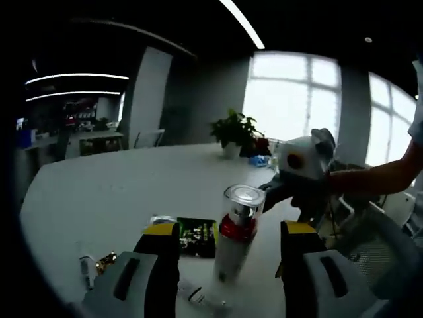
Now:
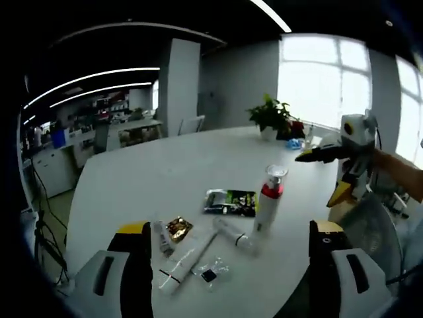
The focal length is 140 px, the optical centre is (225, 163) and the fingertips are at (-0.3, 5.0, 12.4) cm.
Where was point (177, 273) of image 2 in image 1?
out of view
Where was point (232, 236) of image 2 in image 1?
[183, 292]
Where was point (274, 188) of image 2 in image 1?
[243, 225]
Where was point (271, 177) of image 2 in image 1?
[237, 207]
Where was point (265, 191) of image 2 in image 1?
[227, 230]
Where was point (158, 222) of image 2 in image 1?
[85, 258]
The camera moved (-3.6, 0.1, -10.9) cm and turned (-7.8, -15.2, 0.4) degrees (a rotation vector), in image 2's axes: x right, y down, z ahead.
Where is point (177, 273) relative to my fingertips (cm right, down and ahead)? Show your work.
In image 1: out of view, so can't triangulate
Estimated depth ≈ 17.1 cm
Right of the camera ≈ -8.1 cm
Down from the camera ≈ 18.6 cm
From the fingertips = (right, down, depth) - fingertips = (-8.1, 18.6, 17.1) - (-0.3, 5.0, 12.4) = (-7.8, 13.6, 4.7) cm
Between the fingers? no
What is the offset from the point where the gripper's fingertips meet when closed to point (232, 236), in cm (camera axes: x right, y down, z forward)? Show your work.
In image 1: (183, 292)
Lens distortion: too large to triangulate
Estimated depth ≈ 26.0 cm
Right of the camera ≈ 1.5 cm
Down from the camera ≈ 15.1 cm
From the fingertips = (right, down, depth) - fingertips = (1.5, 15.1, 26.0) - (-0.3, 5.0, 12.4) = (1.8, 10.1, 13.6) cm
Between the fingers? no
